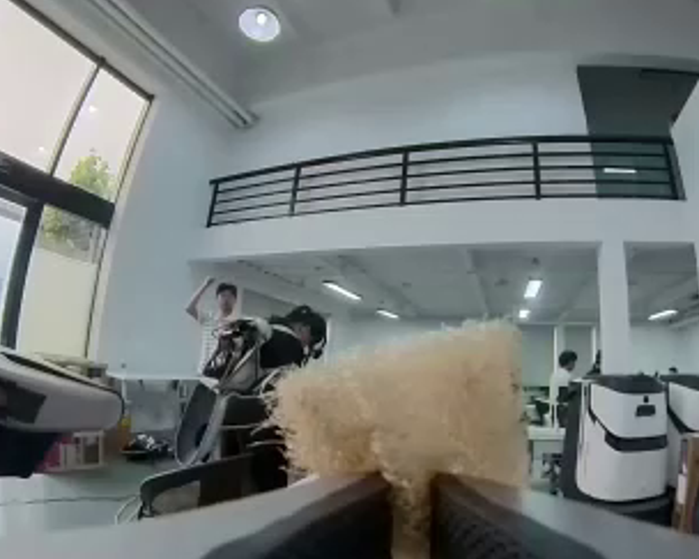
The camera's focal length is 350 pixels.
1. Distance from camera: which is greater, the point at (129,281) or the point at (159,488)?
The point at (129,281).
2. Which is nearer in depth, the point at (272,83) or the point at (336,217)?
The point at (336,217).
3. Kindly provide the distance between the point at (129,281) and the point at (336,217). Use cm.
About 263 cm.
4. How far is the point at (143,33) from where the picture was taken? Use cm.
About 384 cm.
